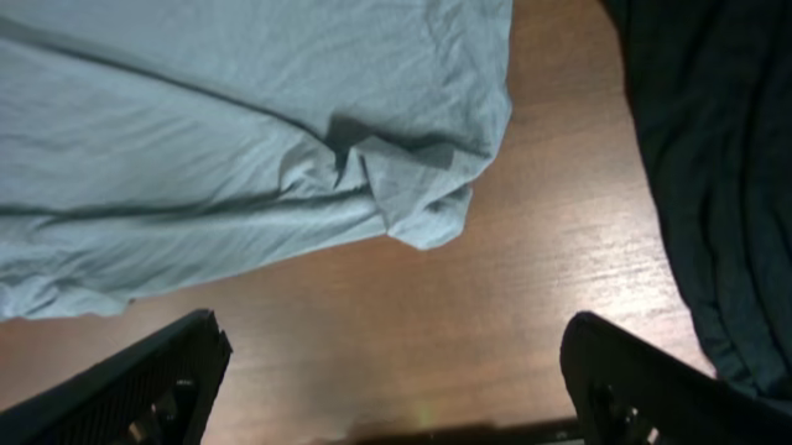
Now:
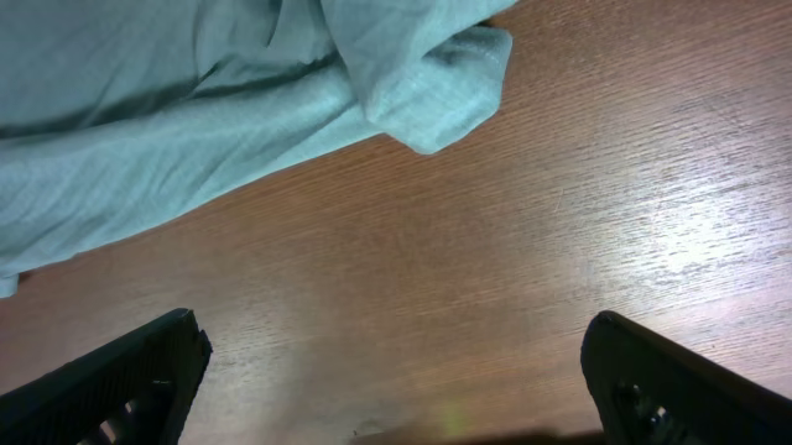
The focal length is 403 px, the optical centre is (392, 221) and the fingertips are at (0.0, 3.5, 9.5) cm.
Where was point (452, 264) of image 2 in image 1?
[431, 311]
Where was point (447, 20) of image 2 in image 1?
[436, 193]
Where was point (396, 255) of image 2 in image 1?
[394, 304]
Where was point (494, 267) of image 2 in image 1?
[458, 315]
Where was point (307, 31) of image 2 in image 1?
[355, 175]
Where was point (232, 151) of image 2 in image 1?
[295, 233]
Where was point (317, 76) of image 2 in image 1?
[356, 198]
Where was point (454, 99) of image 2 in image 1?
[438, 227]
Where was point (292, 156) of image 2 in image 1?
[335, 239]
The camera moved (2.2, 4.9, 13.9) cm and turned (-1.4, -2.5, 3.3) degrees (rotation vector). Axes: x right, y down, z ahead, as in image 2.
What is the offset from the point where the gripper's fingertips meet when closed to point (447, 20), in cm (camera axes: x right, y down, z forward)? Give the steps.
Match in image 1: (436, 193)
Lens distortion: small
Without the rotation = (436, 193) rotated by (1.4, 2.5, -3.3) degrees = (452, 180)
Parallax in y = 180 - 20 = 160 px
Pixels from centre = 180 - 221 = -41 px
Depth = (focal length * move down - pixels from centre * move ahead) / parallax = (403 * 4.9 - (-41) * 13.9) / 160 = (1974.7 - (-569.9)) / 160 = 2544.6 / 160 = 15.9 cm
Right of the camera = (x - centre x) * depth / focal length = (447 - 392) * 15.9 / 403 = 2.2 cm
Down from the camera = (y - centre y) * depth / focal length = (20 - 221) * 15.9 / 403 = -7.9 cm
From the fingertips = (right, down, depth) - fingertips = (2.2, -7.9, 15.9) - (0.0, 3.5, 9.5) = (2.2, -11.4, 6.4) cm
Would the fingertips close on that exact spot? no
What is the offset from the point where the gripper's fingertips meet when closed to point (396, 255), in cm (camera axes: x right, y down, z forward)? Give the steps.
Match in image 1: (394, 304)
Lens distortion: small
Without the rotation = (394, 304) rotated by (1.4, 2.5, -3.3) degrees = (416, 293)
Parallax in y = 293 - 255 = 38 px
Pixels from centre = 293 - 221 = 72 px
Depth = (focal length * move down - pixels from centre * move ahead) / parallax = (403 * 4.9 - 72 * 13.9) / 38 = (1974.7 - 1000.8) / 38 = 973.9 / 38 = 25.6 cm
Right of the camera = (x - centre x) * depth / focal length = (396 - 392) * 25.6 / 403 = 0.3 cm
Down from the camera = (y - centre y) * depth / focal length = (255 - 221) * 25.6 / 403 = 2.2 cm
From the fingertips = (right, down, depth) - fingertips = (0.3, 2.2, 25.6) - (0.0, 3.5, 9.5) = (0.3, -1.3, 16.1) cm
Would the fingertips close on that exact spot? no
